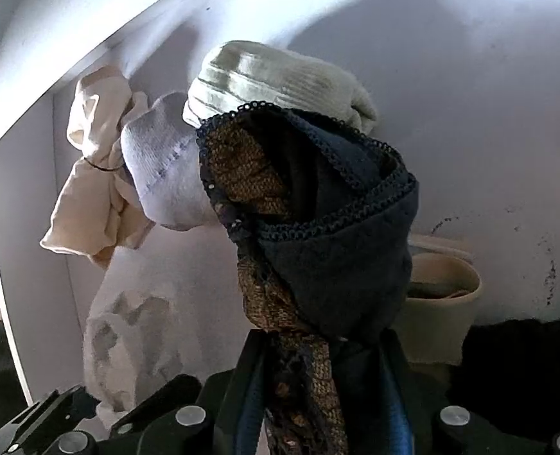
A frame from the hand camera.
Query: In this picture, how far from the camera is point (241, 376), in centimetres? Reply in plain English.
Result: The z-distance from the camera to point (241, 376) is 9.5 centimetres.
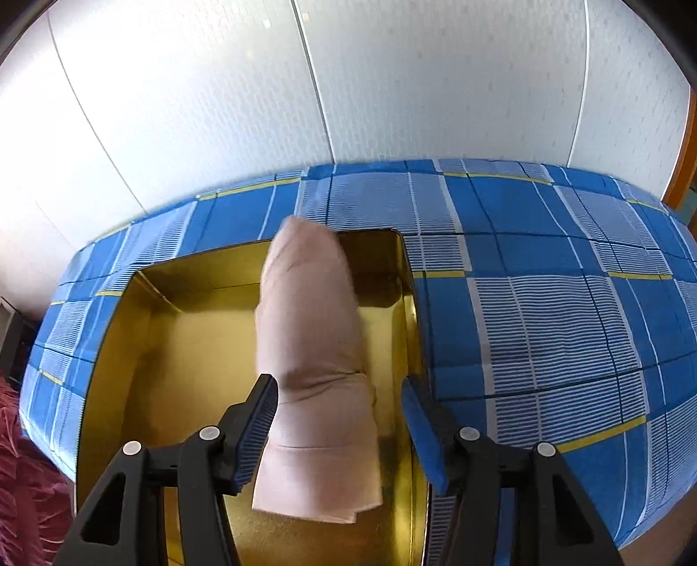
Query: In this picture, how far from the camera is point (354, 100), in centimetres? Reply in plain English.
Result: The z-distance from the camera to point (354, 100) is 32.4 centimetres.
